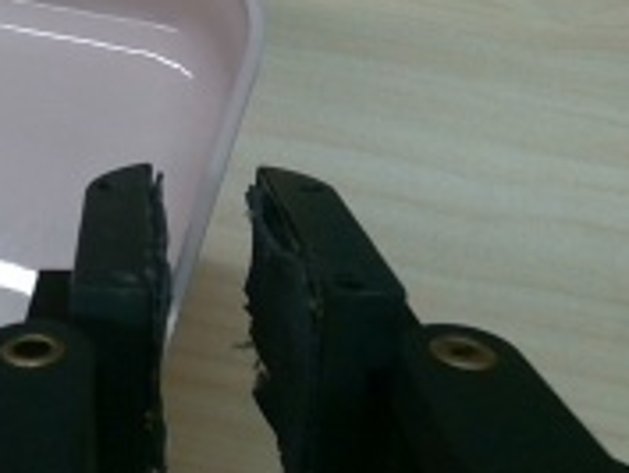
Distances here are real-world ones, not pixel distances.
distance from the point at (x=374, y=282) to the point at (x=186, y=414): 14cm
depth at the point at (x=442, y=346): 8cm
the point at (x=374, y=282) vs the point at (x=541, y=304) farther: the point at (x=541, y=304)
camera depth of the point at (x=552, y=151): 23cm
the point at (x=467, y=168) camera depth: 23cm
